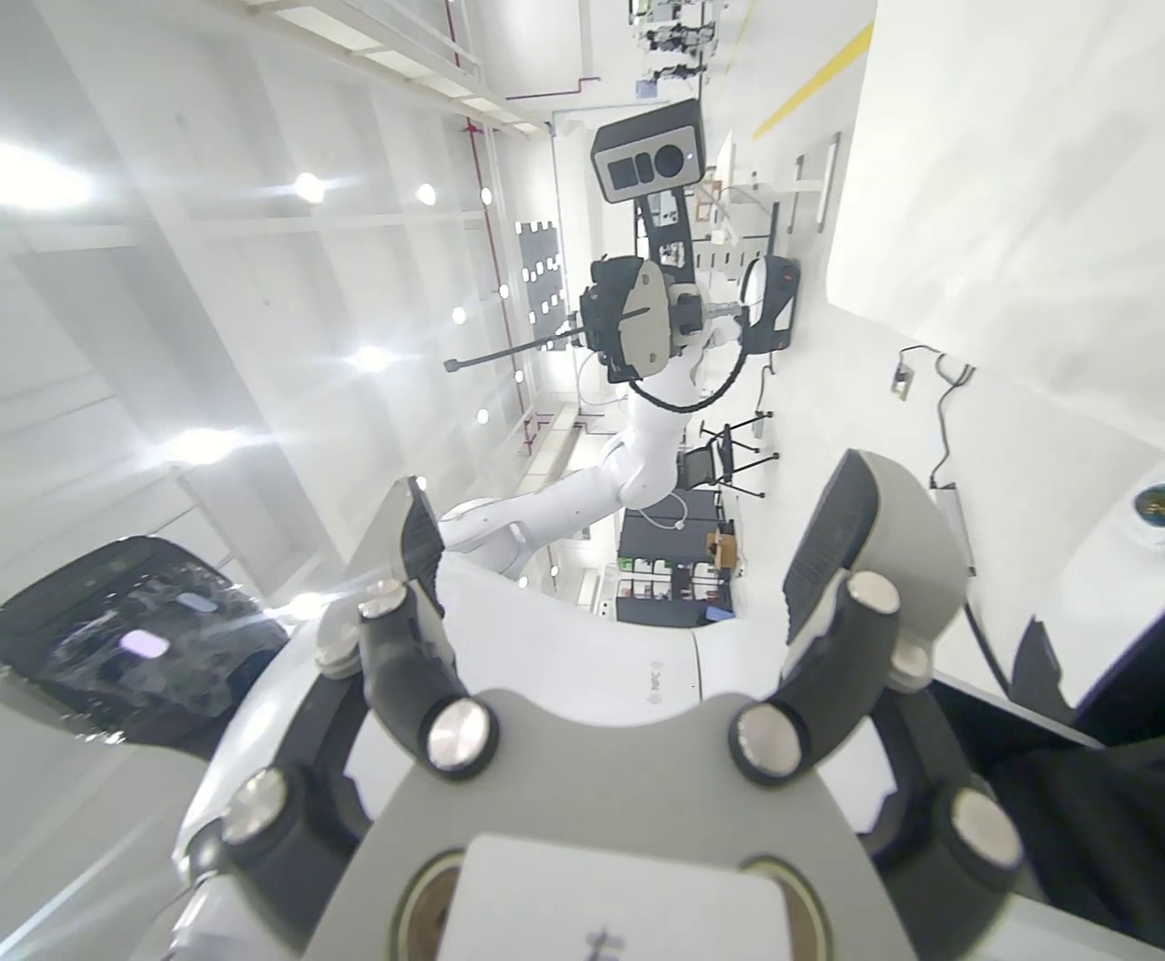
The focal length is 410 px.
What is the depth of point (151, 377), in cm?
365.4
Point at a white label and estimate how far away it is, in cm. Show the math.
Position in the image: (528, 899)
Opposite edges: (454, 897), (783, 897)
Size in pixels = 783 - 454 = 329 px
Actual size: about 3.6 cm
Distance from the camera = focal length * actual size / size in pixels = 410 * 3.6 / 329 = 4.5 cm
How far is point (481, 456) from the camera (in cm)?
757.9
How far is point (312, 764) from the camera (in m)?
0.06
